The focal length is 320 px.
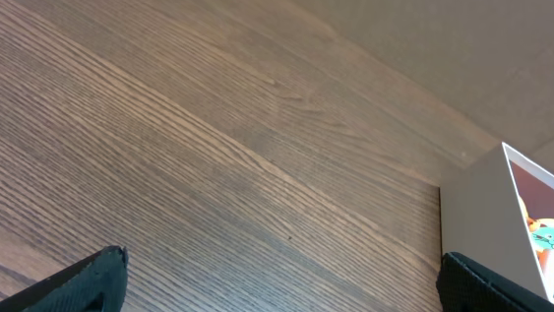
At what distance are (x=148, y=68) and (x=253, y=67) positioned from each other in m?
0.13

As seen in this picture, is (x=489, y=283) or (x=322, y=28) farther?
(x=322, y=28)

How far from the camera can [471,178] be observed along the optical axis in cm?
35.1

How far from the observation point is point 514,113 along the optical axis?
0.55 metres

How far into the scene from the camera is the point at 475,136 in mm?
541

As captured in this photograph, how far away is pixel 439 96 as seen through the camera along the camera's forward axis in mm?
577

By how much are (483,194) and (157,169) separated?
311mm

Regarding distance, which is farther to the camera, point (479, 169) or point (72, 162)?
point (479, 169)

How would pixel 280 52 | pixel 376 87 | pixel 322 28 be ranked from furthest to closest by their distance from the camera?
pixel 322 28, pixel 376 87, pixel 280 52

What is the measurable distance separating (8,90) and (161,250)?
6.65 inches

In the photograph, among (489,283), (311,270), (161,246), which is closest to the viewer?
(489,283)

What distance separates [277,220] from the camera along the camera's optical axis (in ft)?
0.88

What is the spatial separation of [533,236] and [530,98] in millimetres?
351

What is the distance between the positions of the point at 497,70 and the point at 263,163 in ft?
1.52

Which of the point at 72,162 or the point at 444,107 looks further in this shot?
the point at 444,107

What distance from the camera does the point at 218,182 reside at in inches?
10.59

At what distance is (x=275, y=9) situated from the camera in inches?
20.34

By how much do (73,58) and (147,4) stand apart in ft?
0.45

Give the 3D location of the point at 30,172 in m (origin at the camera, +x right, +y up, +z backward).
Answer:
(-0.161, -0.011, -0.212)

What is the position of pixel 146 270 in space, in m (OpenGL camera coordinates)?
(-0.083, -0.072, -0.206)

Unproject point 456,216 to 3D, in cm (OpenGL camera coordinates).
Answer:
(19.4, -6.5, -34.0)

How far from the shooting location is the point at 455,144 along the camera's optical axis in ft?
1.61

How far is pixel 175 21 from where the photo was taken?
1.255 ft
